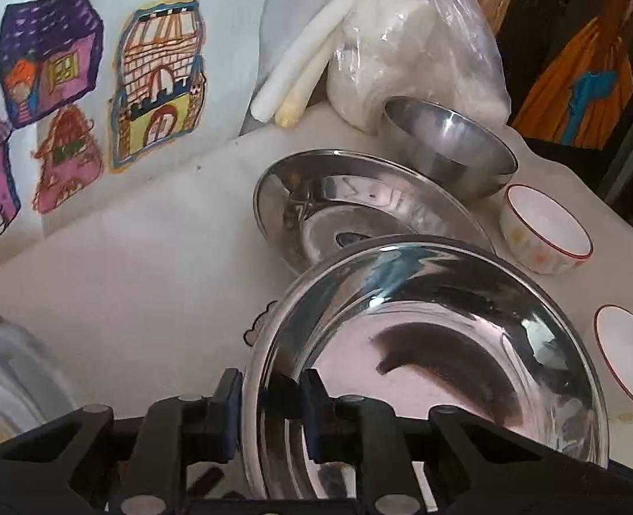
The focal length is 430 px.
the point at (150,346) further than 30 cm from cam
no
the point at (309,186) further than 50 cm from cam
no
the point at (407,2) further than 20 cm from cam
yes
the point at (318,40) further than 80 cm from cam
no
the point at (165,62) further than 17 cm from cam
yes
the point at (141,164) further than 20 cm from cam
yes
